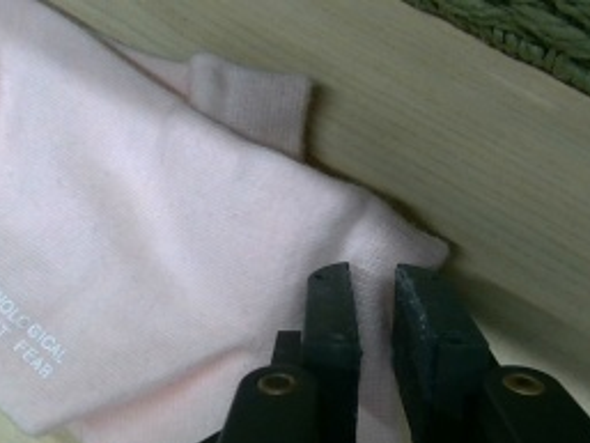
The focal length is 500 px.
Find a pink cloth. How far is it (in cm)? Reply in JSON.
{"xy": [88, 242], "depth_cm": 10.6}
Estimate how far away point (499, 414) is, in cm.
6.5
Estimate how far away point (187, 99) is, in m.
0.125
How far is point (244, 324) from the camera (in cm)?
9.8
